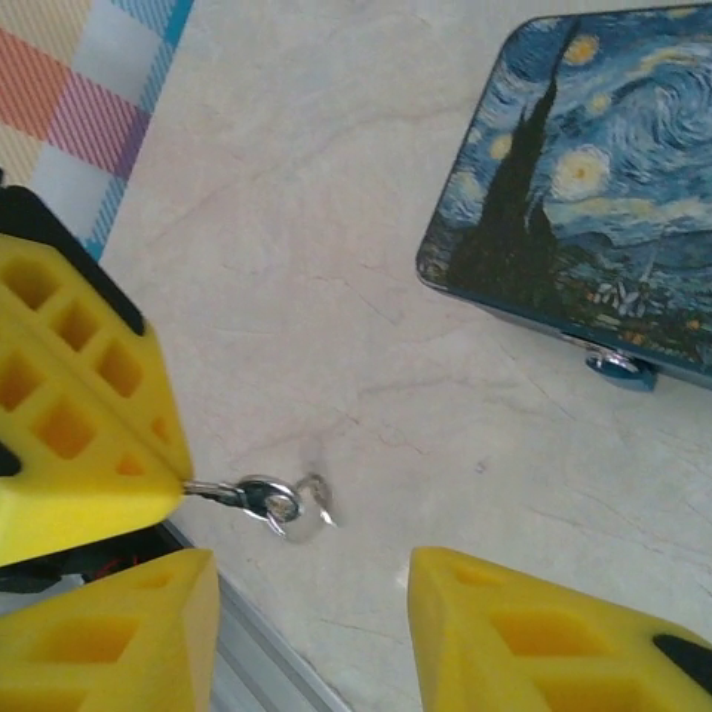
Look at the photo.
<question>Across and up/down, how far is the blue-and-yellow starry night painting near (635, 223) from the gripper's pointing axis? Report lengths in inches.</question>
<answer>You'd move 4.8 in right and 0.9 in up.</answer>
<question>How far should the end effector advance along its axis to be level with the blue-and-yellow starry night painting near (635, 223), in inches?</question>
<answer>Estimated 5.8 in.</answer>
